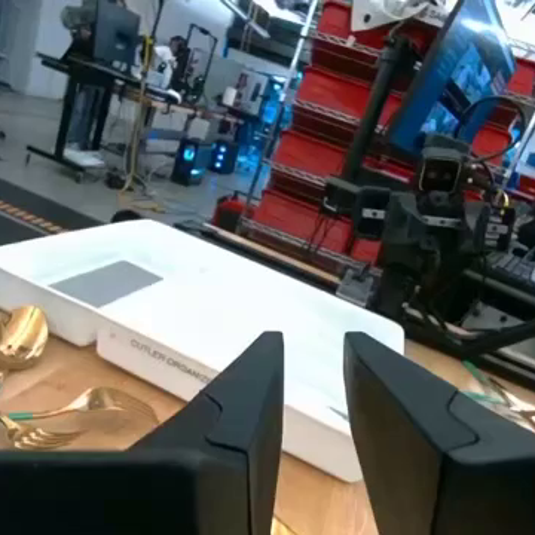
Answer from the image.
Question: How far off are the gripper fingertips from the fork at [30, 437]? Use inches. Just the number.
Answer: 11.0

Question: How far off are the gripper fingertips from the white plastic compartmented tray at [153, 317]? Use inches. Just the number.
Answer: 14.4

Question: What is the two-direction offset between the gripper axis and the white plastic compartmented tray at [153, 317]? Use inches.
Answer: left by 4.9 / down by 5.5

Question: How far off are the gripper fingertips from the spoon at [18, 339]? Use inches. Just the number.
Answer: 13.5

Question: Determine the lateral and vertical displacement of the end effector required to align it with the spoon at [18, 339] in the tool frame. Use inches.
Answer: left by 8.4 / down by 4.8

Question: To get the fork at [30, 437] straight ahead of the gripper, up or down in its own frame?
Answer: down

